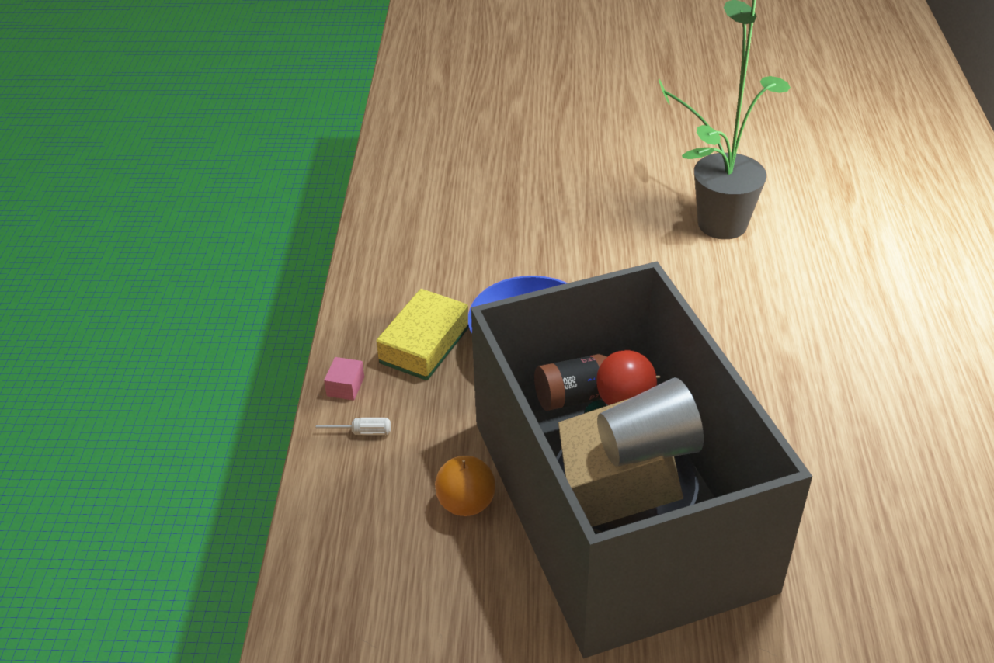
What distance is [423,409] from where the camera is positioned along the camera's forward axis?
122.8 cm

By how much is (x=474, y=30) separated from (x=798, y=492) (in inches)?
44.95

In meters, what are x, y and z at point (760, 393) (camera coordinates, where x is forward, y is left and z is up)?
(1.234, -0.290, -0.069)

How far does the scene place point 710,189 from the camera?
1.38 metres

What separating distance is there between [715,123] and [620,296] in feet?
1.93

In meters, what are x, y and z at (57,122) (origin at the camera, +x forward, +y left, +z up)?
(2.808, 1.102, 0.524)

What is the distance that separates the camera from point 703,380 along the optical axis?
1.08 meters

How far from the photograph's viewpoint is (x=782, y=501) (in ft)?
3.09

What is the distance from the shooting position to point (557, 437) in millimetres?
1190

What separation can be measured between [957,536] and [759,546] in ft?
0.81

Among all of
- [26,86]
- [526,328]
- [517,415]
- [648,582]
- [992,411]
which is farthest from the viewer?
[26,86]

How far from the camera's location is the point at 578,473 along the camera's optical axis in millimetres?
1019

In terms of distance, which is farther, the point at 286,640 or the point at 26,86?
the point at 26,86

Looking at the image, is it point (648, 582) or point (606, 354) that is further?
point (606, 354)

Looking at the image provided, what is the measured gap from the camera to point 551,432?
3.923 feet

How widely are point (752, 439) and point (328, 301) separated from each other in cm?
57.4

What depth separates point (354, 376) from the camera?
1.23m

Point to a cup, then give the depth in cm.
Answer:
(651, 425), 97.9 cm

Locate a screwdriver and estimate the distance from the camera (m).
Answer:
(366, 426), 1.188 m
